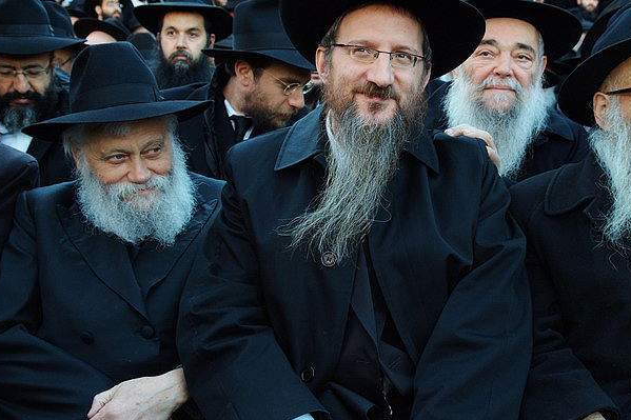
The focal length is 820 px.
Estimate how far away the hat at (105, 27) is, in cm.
450.0
